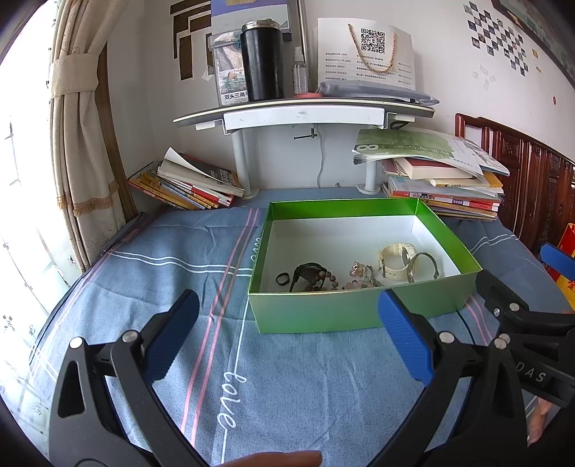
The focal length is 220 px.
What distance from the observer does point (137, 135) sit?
1.656ft

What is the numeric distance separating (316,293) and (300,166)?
0.49m

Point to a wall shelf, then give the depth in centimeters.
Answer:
(302, 115), 29.3 centimeters

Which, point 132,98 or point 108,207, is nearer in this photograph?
point 108,207

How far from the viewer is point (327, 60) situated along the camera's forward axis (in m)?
0.38

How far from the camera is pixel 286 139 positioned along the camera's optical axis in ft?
1.92

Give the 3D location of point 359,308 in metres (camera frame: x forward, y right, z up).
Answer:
(0.208, 0.075, -0.083)

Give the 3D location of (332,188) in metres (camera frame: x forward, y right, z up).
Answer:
(0.624, 0.131, 0.114)

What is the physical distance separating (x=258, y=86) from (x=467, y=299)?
45.3 centimetres

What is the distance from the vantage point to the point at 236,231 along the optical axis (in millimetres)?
441

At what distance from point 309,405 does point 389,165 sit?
460mm

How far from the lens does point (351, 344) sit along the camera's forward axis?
0.22 m

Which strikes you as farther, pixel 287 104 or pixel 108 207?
pixel 108 207

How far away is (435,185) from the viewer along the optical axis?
35.5cm

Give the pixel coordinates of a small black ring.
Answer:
(283, 278)

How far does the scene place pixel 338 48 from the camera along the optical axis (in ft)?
1.16

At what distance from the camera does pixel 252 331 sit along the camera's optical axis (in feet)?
0.80

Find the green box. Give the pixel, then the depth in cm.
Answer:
(323, 316), 21.6 cm

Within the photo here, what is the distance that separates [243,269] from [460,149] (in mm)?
489

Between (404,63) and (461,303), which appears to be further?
(404,63)
